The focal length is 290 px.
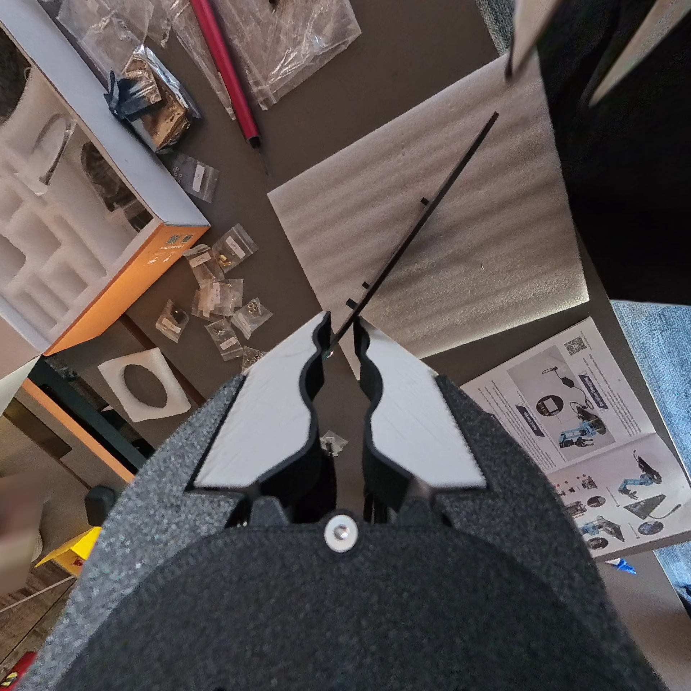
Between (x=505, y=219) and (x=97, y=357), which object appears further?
(x=97, y=357)

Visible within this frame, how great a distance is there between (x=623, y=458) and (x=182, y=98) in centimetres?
74.6

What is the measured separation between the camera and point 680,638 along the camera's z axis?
100.7 cm

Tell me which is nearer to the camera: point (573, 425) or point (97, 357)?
point (573, 425)

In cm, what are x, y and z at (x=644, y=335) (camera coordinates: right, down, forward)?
(141.2, -4.8, 136.8)

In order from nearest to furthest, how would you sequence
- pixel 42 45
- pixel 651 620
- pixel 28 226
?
pixel 42 45, pixel 28 226, pixel 651 620

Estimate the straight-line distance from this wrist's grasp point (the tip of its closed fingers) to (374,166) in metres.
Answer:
0.269

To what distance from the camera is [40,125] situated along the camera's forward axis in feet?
1.030

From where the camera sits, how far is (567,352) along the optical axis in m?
0.386

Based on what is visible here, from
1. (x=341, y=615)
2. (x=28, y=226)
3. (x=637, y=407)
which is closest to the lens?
(x=341, y=615)

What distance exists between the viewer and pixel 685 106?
0.236 m

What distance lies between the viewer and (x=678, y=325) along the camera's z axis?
133.4 cm

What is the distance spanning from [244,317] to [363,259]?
0.630ft

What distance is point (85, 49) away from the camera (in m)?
0.323

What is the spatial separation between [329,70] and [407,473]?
40.8 cm

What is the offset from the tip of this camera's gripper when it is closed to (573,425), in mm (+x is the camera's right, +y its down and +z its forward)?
(332, 132, 270)

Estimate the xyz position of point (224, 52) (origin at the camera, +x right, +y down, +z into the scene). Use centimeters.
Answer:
(-12.8, -30.9, 30.6)

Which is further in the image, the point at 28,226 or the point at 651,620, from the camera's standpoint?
the point at 651,620

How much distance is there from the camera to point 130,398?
515 mm

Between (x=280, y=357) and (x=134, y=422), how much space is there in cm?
59.4

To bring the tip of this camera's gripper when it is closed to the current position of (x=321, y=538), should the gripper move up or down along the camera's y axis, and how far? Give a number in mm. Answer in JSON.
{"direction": "down", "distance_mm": 48}

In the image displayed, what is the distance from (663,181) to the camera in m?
0.272

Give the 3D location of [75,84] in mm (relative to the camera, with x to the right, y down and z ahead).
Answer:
(-281, -272, 301)

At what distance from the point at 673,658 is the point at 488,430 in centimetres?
187.8

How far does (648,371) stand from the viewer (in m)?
1.429

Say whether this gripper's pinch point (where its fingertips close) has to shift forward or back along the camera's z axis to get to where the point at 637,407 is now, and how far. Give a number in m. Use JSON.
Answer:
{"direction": "forward", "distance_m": 0.246}

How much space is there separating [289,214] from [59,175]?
0.266 m
